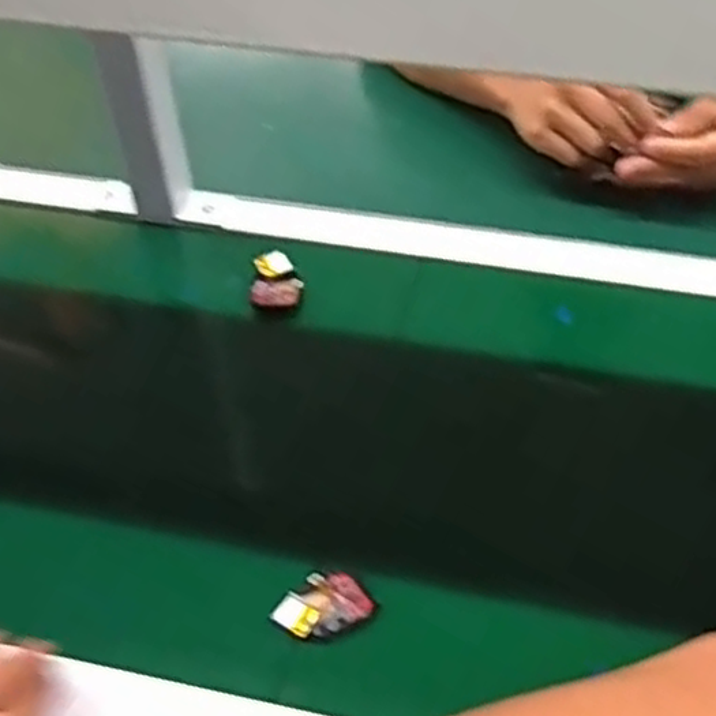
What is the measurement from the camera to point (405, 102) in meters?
0.946

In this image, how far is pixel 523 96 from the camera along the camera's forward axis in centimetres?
80.3

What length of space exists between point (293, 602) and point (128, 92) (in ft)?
1.400

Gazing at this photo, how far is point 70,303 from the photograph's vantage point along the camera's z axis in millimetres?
1541

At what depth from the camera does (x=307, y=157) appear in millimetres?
1007

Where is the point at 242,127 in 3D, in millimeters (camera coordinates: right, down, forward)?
(-117, -227, 989)

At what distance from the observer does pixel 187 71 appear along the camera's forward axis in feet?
3.109

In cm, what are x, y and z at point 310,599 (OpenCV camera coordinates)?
(-2.8, 14.3, 51.6)

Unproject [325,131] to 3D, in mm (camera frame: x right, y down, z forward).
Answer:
(-32, -224, 989)

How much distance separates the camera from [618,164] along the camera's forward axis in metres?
0.758

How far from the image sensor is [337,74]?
0.966m

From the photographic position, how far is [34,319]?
4.961 feet

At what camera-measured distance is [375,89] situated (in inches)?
37.54
